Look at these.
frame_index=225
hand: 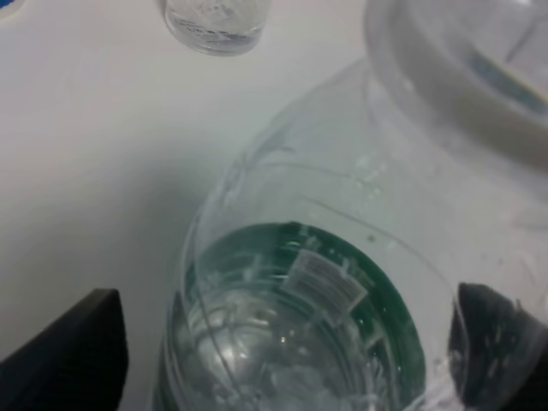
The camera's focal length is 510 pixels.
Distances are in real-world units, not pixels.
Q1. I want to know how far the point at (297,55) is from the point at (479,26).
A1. About 145 mm

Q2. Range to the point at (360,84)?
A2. About 290 mm

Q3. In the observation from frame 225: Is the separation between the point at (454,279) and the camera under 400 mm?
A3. Yes

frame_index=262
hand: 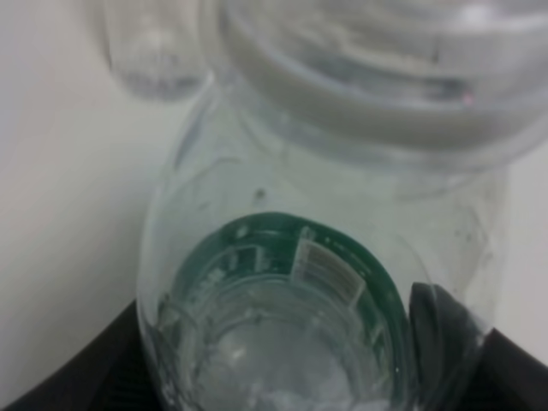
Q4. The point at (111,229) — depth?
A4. About 221 mm

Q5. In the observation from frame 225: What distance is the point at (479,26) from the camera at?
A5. About 351 mm

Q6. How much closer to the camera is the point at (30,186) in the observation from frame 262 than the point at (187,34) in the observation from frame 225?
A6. 35 mm

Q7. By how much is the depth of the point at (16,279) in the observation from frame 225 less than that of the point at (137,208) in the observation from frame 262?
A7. 59 mm

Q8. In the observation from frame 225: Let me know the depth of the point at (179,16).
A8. About 261 mm

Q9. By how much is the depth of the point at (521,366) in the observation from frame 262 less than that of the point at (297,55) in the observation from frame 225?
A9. 205 mm

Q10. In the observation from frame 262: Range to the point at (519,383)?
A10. About 81 mm

